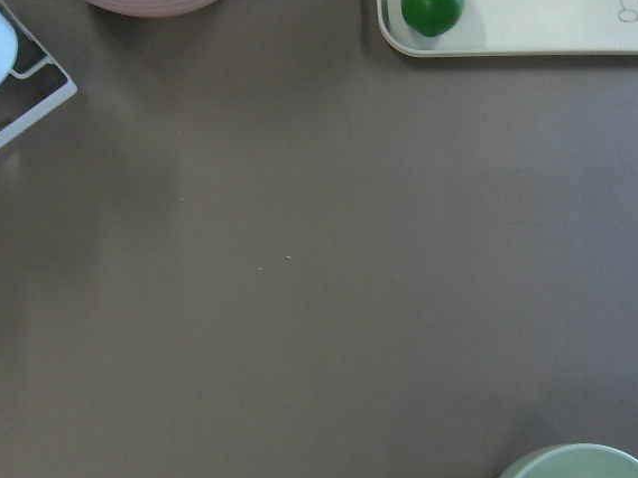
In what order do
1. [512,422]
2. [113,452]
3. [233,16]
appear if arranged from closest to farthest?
1. [113,452]
2. [512,422]
3. [233,16]

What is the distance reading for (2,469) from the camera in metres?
0.28

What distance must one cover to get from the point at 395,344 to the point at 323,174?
114 mm

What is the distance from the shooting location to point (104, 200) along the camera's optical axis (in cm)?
31.0

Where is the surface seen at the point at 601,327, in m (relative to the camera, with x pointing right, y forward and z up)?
(0.178, 0.328, -0.056)

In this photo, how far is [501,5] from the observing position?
357 mm

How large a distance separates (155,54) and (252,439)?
0.24m

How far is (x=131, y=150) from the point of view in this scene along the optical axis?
317 millimetres

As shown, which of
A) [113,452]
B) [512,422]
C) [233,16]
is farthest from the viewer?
[233,16]

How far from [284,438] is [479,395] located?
0.392 ft

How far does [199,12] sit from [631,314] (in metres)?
0.34

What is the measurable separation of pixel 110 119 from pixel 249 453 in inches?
8.49

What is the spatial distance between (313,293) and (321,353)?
0.04 meters

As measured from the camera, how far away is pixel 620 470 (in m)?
0.28

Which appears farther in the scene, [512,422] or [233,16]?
[233,16]

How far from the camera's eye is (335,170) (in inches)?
12.90

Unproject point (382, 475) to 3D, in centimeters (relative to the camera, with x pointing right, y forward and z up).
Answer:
(3.7, 30.0, -13.8)

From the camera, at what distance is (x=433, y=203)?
331mm

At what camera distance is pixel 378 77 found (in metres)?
0.34

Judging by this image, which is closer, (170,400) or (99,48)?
(170,400)

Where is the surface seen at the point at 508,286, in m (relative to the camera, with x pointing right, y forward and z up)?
(0.119, 0.326, -0.030)

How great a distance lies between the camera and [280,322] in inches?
12.16

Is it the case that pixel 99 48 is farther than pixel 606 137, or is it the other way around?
pixel 606 137
